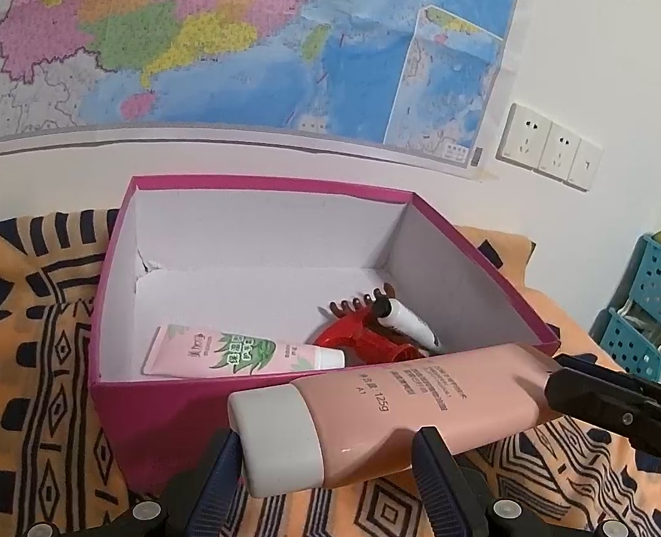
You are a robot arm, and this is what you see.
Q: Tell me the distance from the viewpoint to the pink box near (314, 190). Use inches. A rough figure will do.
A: Its depth is about 15 in.
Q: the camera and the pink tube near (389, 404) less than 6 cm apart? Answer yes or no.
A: no
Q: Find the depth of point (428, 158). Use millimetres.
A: Roughly 468 mm.
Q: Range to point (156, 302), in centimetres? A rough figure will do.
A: Maybe 33 cm.
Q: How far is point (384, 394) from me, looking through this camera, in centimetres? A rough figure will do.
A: 12 cm or so.
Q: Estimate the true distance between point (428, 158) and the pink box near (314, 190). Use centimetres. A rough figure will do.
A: I'd say 18 cm.
